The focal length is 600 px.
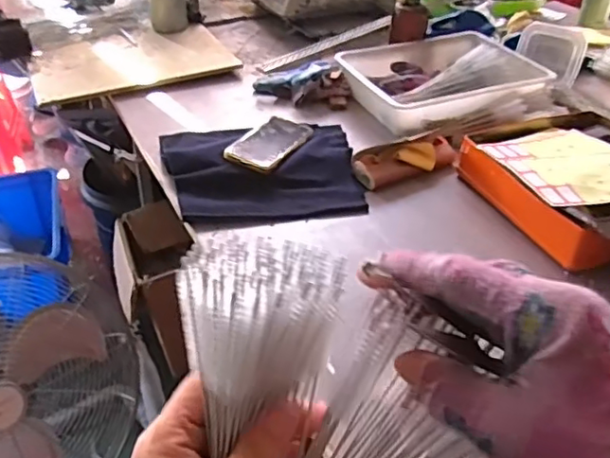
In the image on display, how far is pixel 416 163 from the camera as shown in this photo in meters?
0.873

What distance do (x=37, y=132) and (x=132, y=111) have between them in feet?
3.876

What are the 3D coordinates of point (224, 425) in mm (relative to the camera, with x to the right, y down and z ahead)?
(-38, 92, 285)

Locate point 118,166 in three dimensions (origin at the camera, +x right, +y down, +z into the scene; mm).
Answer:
(-411, -139, 1298)

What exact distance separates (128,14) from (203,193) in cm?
65.2

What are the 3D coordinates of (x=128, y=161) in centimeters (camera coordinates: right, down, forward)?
(-38.8, -14.9, 129.2)

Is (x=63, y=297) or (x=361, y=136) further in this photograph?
(x=63, y=297)

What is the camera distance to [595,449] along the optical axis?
0.211 meters

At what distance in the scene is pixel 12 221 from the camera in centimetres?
156.9

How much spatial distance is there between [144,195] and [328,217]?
2.058 ft

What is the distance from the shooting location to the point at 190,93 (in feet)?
3.582

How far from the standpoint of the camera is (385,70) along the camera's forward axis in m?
1.112

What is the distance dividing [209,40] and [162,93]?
0.220 meters

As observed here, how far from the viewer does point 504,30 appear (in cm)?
121.0

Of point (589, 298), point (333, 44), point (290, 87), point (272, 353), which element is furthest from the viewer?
point (333, 44)

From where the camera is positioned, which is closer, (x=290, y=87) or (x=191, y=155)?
(x=191, y=155)

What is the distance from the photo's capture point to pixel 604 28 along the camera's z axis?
1365 mm

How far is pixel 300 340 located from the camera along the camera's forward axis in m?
0.274

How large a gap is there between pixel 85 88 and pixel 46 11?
350 mm

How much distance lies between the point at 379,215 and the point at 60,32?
0.822 metres

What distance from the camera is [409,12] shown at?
113.8cm

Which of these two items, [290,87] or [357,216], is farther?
[290,87]

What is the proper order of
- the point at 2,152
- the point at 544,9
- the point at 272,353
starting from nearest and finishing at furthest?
the point at 272,353
the point at 544,9
the point at 2,152
